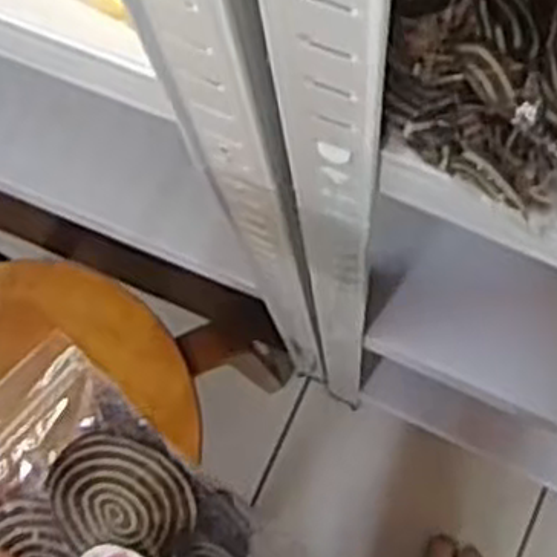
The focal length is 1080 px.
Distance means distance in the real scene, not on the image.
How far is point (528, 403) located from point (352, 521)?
0.571m

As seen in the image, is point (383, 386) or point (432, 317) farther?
point (383, 386)

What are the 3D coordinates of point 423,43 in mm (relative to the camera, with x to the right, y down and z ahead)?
(42, -68, 309)

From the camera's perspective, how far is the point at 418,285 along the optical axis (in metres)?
0.768

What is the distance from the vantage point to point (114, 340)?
89.2 cm

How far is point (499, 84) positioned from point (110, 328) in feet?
2.052

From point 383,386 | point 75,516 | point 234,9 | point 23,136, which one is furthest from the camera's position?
point 383,386

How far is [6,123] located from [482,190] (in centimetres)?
58.5

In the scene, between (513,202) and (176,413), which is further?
(176,413)

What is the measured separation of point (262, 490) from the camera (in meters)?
1.328

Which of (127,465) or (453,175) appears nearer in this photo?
(453,175)

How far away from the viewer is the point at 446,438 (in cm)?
124.3

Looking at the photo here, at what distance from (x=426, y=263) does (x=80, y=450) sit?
0.434m

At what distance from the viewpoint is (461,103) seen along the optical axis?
0.328 meters

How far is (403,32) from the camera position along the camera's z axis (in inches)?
12.15

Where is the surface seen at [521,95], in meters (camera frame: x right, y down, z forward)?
(0.070, -0.053, 0.311)

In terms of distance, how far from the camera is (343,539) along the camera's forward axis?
130.6 cm

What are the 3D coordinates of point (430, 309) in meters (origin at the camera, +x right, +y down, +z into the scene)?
(0.107, 0.022, 0.771)

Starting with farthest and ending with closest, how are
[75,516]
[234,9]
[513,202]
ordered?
[75,516]
[513,202]
[234,9]

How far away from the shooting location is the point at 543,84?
311mm

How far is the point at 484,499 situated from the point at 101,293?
60.5cm

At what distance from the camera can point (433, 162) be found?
34.2 centimetres

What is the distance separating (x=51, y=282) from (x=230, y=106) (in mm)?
595
